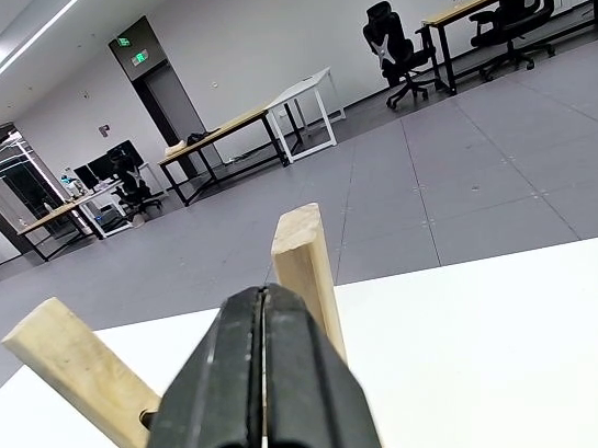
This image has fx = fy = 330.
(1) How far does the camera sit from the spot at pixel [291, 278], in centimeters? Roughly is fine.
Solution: ~12 cm
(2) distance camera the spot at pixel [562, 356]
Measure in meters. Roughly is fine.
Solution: ~0.28 m
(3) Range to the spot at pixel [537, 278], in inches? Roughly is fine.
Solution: ~14 in
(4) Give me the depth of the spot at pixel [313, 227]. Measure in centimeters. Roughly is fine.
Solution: ~12 cm
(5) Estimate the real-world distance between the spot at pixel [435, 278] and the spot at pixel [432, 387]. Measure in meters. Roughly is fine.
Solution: ~0.14 m
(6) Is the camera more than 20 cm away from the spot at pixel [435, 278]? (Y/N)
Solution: Y
